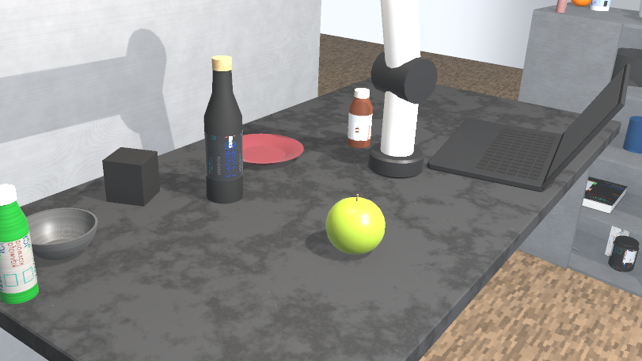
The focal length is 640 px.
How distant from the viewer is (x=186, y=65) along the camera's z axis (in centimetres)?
151.7

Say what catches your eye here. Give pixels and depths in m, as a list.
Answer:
- bowl (61, 231): 0.901 m
- bottle (10, 246): 0.731 m
- plate (269, 149): 1.247 m

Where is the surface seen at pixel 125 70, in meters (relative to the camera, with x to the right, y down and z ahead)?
(-0.422, -0.239, 1.373)

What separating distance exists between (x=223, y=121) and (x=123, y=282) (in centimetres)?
29.2

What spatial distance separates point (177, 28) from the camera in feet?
4.804

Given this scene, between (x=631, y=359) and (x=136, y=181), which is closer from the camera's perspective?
(x=136, y=181)

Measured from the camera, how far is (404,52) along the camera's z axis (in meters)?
1.070

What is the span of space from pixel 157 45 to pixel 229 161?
0.554 metres

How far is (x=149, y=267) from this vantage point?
84.6cm

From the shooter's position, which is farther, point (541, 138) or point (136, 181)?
point (541, 138)

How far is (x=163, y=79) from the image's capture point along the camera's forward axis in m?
1.470

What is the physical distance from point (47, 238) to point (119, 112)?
555mm

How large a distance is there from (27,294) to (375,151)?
0.639m

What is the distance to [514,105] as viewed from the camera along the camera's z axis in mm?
1596

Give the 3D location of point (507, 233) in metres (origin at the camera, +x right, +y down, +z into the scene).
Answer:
(0.285, 0.080, 0.977)

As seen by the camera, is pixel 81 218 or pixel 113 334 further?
pixel 81 218

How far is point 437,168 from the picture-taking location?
118.9 centimetres

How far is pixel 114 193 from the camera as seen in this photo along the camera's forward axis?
1.009 metres
